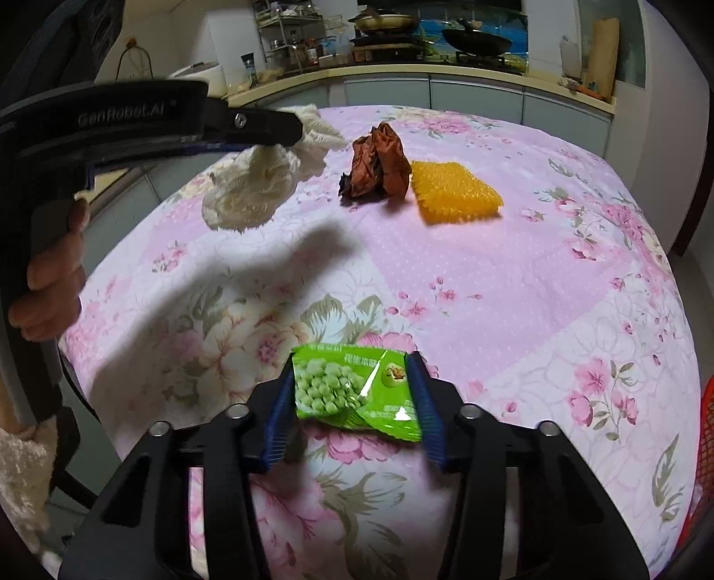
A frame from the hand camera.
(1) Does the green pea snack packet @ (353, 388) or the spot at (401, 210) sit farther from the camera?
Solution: The spot at (401, 210) is farther.
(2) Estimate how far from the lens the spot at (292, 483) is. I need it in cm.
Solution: The camera is 9.4 cm from the spot at (292, 483).
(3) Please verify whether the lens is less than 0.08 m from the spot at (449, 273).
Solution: No
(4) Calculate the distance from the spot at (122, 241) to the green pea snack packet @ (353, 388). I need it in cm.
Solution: Roughly 39.2 cm in a straight line.
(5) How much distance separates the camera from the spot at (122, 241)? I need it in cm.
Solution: Roughly 28.3 cm.
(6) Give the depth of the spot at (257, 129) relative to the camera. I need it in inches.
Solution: 3.8 in from the camera.
